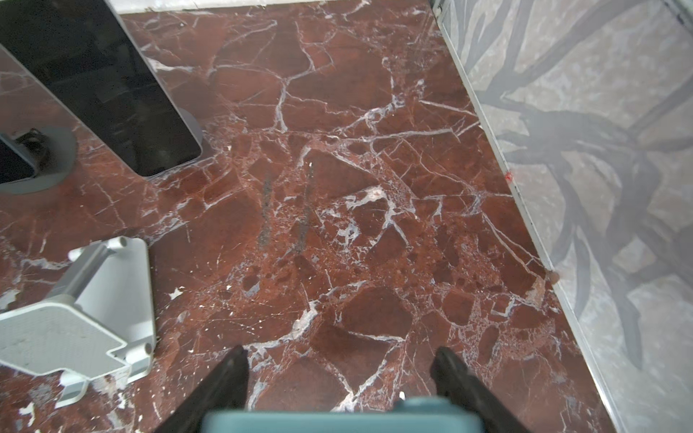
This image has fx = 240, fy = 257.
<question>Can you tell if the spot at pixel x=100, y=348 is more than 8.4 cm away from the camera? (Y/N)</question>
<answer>Y</answer>
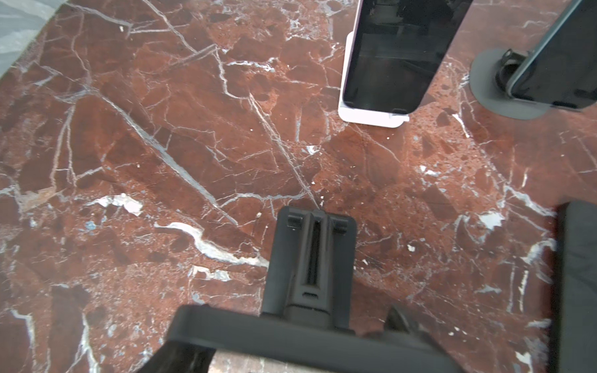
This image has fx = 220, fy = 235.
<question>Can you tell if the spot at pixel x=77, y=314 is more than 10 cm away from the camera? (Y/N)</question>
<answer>Y</answer>
